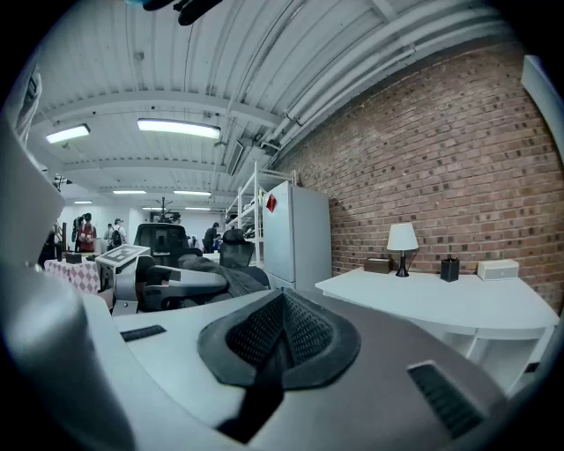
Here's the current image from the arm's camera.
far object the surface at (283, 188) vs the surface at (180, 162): The surface at (180, 162)
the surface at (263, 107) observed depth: 166 cm
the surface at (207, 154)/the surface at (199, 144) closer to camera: The surface at (199, 144)
